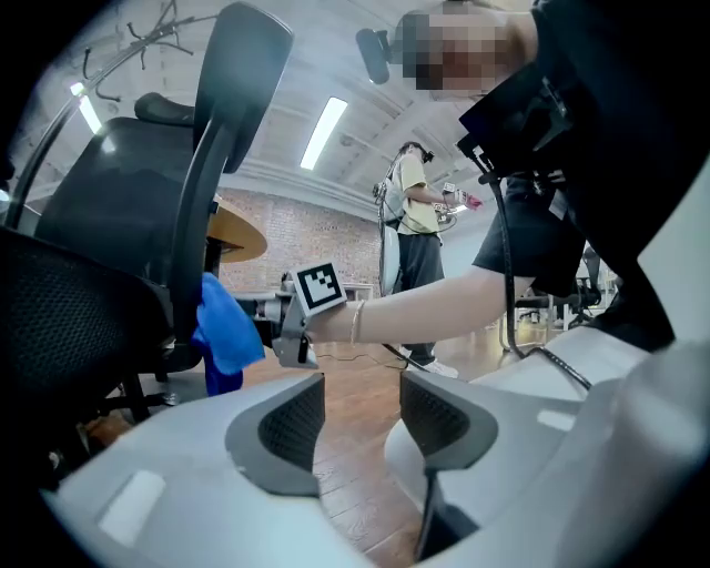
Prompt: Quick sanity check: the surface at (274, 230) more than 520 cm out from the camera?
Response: No.

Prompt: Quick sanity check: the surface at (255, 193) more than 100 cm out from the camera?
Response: Yes.

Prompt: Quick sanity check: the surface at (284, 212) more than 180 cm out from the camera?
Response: Yes.

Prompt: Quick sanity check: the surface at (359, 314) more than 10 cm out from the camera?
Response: Yes.

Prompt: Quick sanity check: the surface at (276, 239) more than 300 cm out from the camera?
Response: No.

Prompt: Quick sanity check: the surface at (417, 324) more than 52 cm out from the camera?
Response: No.

